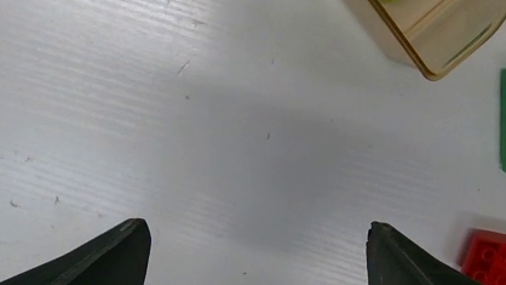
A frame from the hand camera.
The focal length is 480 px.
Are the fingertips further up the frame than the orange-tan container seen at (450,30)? No.
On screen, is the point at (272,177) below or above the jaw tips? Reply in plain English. In the frame, the point at (272,177) is above the jaw tips.
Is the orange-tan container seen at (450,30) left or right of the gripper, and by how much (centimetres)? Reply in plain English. Probably 10.9 cm right.
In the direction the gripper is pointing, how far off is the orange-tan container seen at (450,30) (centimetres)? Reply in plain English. Around 15.6 cm to go.
